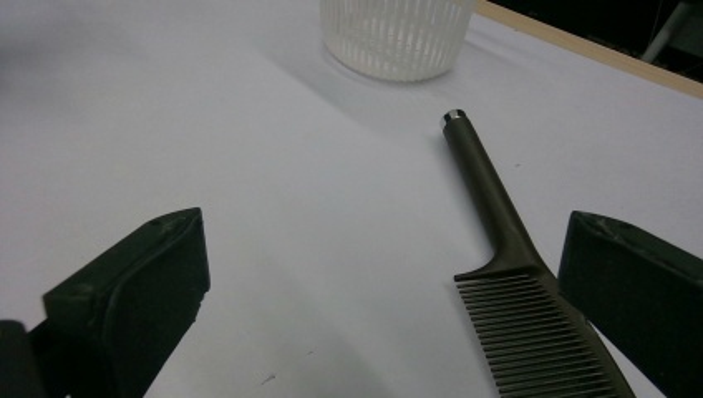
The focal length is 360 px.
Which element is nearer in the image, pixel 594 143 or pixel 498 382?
pixel 498 382

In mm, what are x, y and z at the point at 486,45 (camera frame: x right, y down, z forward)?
(131, -148, 347)

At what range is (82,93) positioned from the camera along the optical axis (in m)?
0.269

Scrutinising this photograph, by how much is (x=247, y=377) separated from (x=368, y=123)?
0.585ft

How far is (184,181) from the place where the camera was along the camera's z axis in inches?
8.42

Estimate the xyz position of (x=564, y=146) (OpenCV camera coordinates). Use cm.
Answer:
(14.9, -3.6, 25.0)

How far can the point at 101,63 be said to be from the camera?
29.9 centimetres

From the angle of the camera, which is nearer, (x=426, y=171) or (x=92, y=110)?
(x=426, y=171)

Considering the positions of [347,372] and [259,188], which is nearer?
[347,372]

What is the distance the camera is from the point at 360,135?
24.9 cm

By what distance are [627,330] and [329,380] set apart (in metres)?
0.107

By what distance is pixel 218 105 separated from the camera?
267mm

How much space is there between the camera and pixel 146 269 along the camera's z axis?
6.3cm

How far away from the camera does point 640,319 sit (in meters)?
0.070

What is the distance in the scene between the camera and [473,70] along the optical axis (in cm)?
31.4

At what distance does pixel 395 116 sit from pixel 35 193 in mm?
228

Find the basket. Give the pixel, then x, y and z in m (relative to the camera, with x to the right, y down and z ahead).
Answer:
[398,32], at (0.034, -0.119, 0.258)

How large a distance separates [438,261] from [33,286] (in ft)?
0.632
